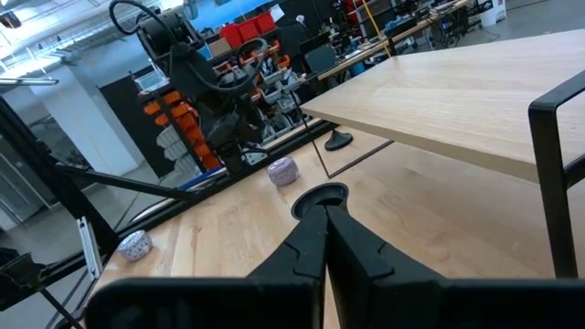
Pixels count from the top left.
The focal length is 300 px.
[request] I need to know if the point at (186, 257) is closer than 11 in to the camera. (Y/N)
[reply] N
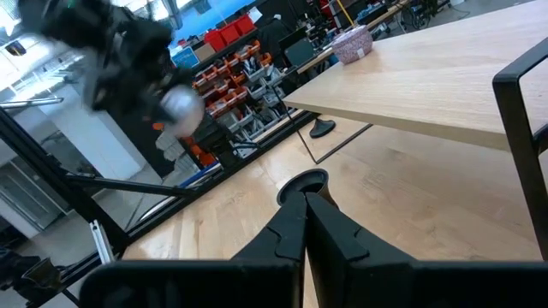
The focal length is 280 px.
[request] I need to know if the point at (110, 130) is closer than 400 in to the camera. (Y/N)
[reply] Y
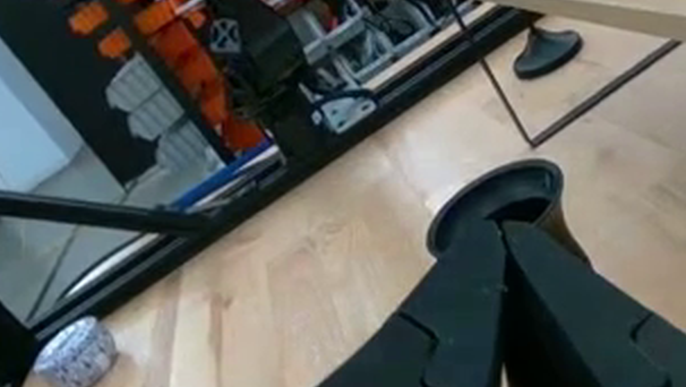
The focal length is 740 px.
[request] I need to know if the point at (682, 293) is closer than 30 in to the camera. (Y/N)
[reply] Y
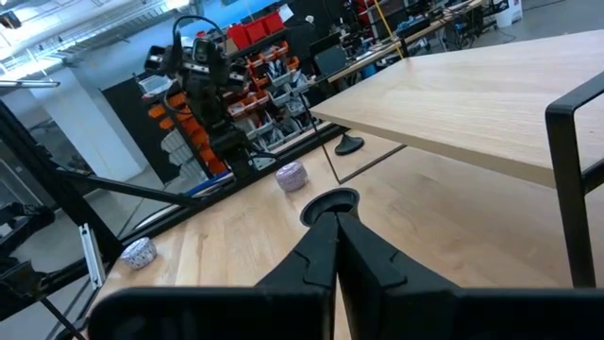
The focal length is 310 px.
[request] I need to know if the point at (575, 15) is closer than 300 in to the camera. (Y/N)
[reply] Y
